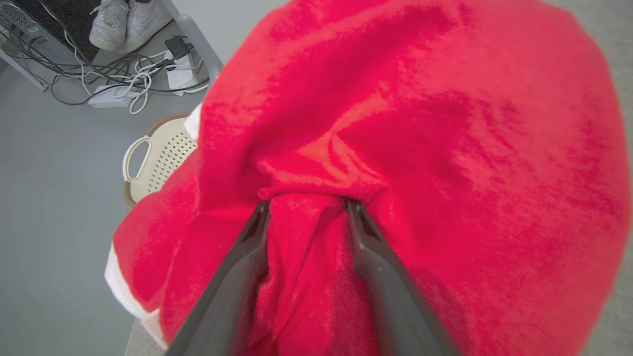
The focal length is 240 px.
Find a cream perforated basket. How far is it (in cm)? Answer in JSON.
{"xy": [172, 146], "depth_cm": 54.0}
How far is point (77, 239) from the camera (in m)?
0.627
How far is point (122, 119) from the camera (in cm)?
79.4
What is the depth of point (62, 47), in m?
0.866
